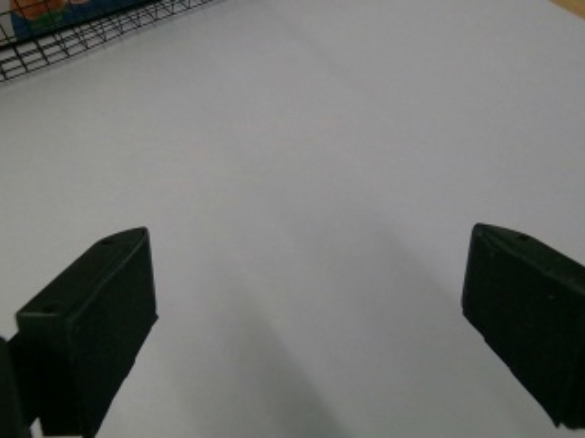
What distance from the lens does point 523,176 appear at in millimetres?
226

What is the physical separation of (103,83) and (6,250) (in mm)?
119

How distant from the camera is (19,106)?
8.96 inches

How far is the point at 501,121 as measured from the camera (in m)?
0.248

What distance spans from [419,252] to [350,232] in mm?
35

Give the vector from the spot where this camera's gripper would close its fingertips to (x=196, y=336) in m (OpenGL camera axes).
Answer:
(-0.045, -0.044, -0.054)

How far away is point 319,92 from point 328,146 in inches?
1.79

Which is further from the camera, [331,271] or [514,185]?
[514,185]

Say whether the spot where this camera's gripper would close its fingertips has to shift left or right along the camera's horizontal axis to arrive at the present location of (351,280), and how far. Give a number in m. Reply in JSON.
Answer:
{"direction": "right", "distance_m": 0.023}

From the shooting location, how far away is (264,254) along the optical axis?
18.9 cm

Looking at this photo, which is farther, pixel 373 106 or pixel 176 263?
pixel 373 106

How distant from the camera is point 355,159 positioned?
0.735 ft

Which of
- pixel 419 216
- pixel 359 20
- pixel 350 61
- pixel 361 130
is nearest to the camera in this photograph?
pixel 419 216

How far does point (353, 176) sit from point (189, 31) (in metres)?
0.161

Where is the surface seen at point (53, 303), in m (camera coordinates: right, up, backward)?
(-0.039, -0.014, -0.063)

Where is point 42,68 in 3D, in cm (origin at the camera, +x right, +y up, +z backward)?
(-16.0, 9.7, -24.6)

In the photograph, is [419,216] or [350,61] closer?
[419,216]

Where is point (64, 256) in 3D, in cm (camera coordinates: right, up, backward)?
(-10.6, -1.8, -18.0)

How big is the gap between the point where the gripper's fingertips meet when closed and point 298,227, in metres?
0.086

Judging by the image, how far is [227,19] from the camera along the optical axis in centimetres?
28.4

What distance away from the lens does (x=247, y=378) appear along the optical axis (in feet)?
0.525

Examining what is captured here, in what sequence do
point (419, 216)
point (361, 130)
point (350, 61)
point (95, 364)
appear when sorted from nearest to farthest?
1. point (95, 364)
2. point (419, 216)
3. point (361, 130)
4. point (350, 61)

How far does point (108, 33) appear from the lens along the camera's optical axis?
10.56 inches

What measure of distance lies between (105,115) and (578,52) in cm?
32.6

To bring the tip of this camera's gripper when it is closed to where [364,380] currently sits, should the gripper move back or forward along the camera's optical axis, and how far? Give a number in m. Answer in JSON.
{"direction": "forward", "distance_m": 0.051}

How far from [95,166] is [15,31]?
0.141m

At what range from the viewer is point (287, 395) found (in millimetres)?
158
